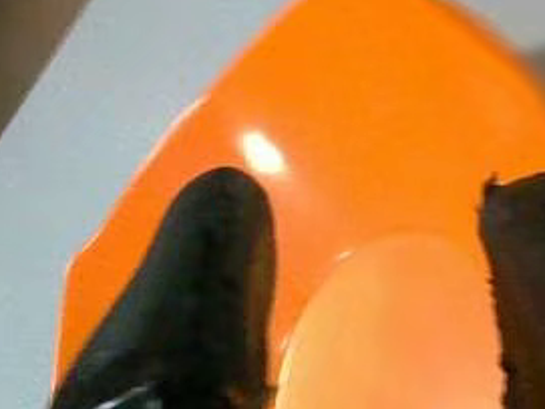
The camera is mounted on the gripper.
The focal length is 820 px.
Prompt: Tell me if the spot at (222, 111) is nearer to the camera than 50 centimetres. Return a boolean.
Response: true

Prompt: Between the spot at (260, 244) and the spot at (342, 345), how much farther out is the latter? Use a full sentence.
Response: The spot at (342, 345) is more remote from the camera than the spot at (260, 244) by 15.8 centimetres.

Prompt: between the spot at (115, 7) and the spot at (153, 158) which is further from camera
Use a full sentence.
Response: Comparing the spot at (153, 158) and the spot at (115, 7), the more distant object is the spot at (115, 7).

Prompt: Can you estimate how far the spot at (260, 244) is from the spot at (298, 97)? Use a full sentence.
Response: A straight line from the spot at (298, 97) to the spot at (260, 244) would be 15.6 centimetres long.

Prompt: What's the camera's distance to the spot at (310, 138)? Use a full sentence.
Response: The distance between the camera and the spot at (310, 138) comes out to 24.3 centimetres.

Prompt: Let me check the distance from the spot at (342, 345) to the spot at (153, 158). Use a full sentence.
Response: As the crow flies, the spot at (342, 345) to the spot at (153, 158) is 8.2 centimetres.

